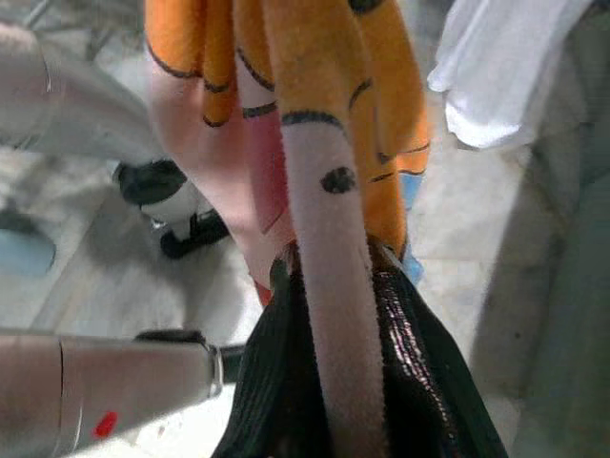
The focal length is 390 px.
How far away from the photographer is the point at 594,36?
0.93 meters

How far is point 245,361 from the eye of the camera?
66 mm

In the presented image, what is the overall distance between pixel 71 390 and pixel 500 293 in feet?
2.38

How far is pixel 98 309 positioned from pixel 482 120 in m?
0.87

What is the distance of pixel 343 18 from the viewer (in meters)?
0.06

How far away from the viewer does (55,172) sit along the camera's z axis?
2.862 ft

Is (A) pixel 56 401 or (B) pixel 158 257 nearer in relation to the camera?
(A) pixel 56 401

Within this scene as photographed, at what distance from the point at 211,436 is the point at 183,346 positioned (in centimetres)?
38.7

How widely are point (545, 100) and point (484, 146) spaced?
0.677ft

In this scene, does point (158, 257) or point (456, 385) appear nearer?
point (456, 385)

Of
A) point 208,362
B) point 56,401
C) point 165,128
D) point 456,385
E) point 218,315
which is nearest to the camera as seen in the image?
point 456,385

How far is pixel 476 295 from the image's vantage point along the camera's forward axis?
741 mm

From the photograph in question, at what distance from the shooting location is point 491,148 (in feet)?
2.75

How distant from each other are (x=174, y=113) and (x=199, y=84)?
1.3cm

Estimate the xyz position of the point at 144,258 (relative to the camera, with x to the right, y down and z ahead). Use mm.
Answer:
(-326, 70, 780)

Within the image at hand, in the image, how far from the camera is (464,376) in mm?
61

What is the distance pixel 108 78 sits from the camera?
38.0 centimetres

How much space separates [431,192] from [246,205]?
2.426ft

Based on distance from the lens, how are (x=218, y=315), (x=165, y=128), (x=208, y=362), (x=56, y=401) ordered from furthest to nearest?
(x=218, y=315), (x=208, y=362), (x=56, y=401), (x=165, y=128)

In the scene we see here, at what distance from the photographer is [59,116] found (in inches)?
12.94

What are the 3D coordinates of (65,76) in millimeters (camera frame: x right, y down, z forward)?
(-201, -124, 322)

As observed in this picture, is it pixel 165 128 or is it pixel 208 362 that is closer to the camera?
pixel 165 128

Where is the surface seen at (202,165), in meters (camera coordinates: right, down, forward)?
(-0.031, -0.018, 0.118)
